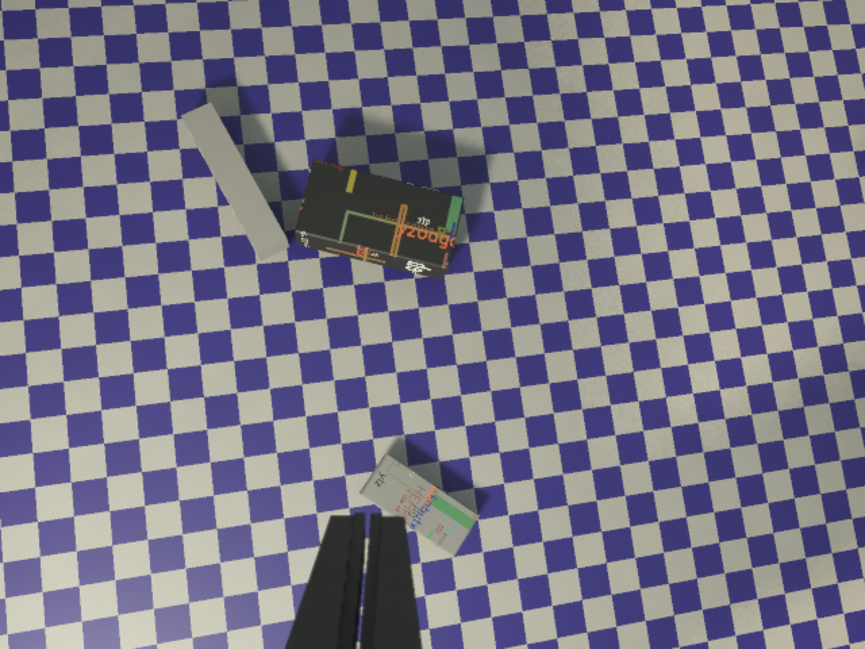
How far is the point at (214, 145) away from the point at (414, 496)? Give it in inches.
7
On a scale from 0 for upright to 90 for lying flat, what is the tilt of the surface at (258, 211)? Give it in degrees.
90
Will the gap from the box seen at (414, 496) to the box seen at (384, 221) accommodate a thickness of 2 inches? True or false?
true
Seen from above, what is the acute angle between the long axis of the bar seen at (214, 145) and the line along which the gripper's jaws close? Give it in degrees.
59
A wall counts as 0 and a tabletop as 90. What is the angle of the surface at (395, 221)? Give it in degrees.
90
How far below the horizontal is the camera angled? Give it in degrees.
79
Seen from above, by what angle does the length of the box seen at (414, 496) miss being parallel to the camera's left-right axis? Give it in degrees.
34
